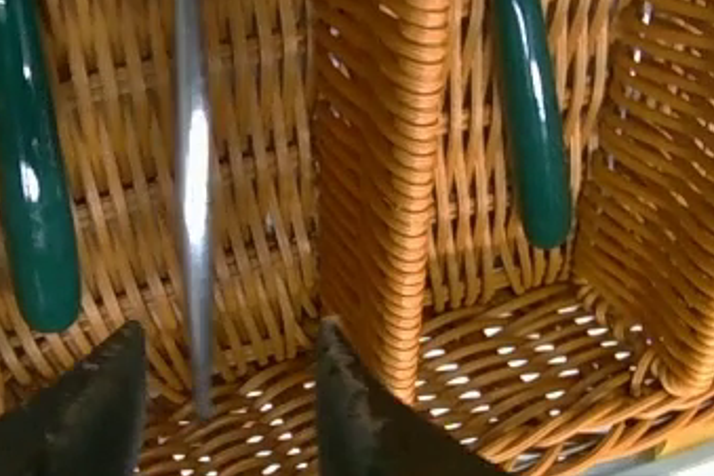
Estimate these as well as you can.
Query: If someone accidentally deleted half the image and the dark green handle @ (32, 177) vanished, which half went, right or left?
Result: Left
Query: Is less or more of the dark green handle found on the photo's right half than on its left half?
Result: Less
